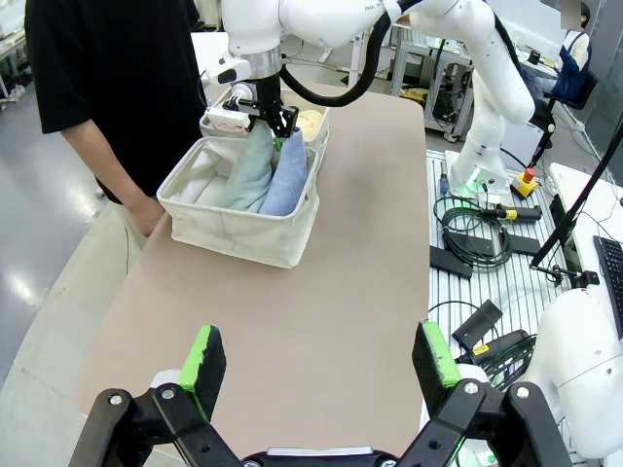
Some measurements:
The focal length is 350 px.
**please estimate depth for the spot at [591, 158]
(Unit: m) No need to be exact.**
2.78 meters

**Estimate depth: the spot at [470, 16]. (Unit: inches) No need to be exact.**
22 inches

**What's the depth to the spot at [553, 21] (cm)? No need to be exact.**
168 centimeters

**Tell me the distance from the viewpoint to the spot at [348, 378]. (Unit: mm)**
552 millimeters

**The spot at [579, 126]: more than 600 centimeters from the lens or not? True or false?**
False

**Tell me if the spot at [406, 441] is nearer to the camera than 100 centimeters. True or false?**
True

